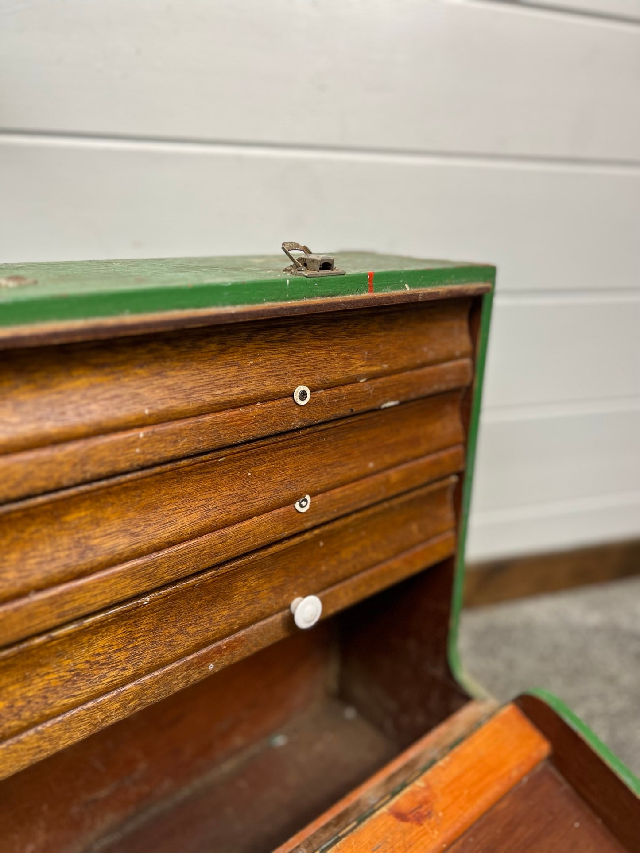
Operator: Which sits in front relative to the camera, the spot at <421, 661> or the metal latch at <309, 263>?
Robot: The metal latch at <309, 263>.
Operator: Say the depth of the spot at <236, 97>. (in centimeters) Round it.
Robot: About 84 centimeters.
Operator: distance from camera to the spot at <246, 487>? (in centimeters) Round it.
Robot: About 60 centimeters.
